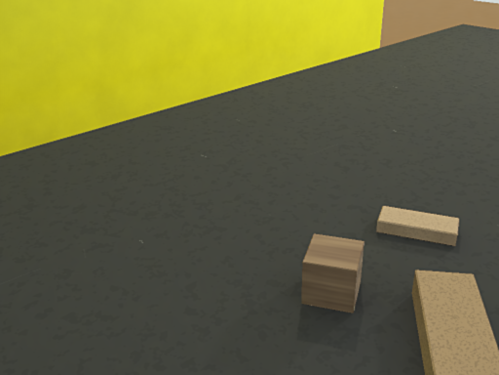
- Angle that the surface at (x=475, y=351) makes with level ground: 0 degrees
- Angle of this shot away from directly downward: 62 degrees
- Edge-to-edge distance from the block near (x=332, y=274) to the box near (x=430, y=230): 0.058m
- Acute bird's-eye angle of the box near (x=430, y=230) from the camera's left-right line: 22 degrees
